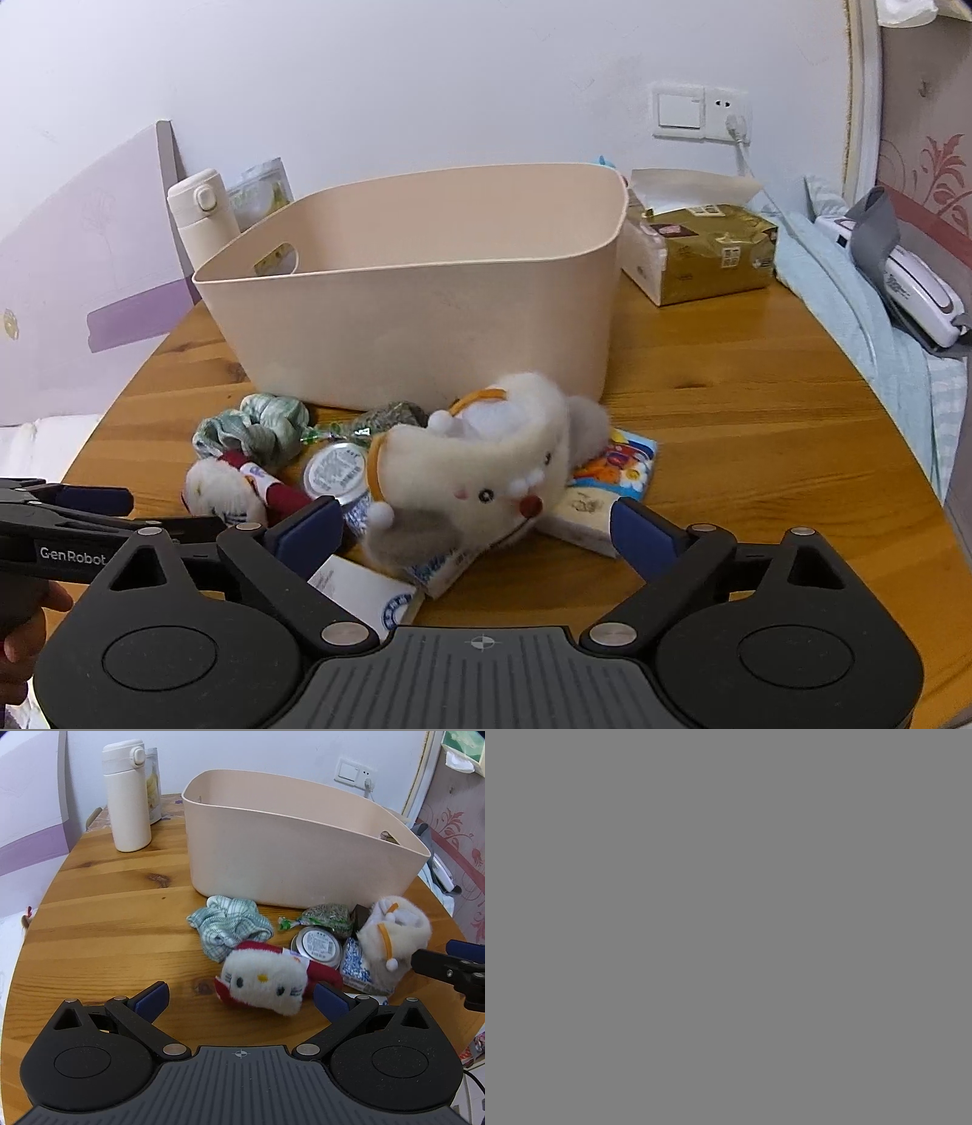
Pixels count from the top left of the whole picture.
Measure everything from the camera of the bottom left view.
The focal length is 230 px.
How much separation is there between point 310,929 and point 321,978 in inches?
2.24

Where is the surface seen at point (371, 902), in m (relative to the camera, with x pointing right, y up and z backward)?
(0.154, 0.033, -0.235)

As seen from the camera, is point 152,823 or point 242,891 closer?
point 242,891

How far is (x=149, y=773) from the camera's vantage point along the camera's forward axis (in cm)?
31.9

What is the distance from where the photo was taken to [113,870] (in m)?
0.282

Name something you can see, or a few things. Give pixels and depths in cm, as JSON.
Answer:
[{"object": "crumpled green cloth", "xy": [230, 925], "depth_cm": 17.4}, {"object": "white cat toy", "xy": [264, 986], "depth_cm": 15.3}, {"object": "beige bin", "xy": [288, 852], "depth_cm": 18.9}, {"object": "round tin", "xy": [318, 943], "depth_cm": 20.7}, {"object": "wooden table", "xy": [100, 901], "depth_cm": 24.2}, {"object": "green candy bag", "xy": [327, 916], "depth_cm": 21.2}]

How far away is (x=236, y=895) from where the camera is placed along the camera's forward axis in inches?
9.52

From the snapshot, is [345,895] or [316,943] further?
[345,895]

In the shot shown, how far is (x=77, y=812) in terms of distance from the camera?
455 mm

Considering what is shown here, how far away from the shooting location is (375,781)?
55.8 centimetres

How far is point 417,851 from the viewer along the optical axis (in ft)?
0.693

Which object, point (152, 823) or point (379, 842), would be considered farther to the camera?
point (152, 823)

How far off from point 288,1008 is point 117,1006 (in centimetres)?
12.3

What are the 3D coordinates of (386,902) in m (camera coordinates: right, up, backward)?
(0.160, 0.030, -0.213)

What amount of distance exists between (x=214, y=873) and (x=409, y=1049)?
20.9 centimetres

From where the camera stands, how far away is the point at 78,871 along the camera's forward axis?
0.276 metres

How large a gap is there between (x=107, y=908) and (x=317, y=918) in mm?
234

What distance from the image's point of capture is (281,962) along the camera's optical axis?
0.158m
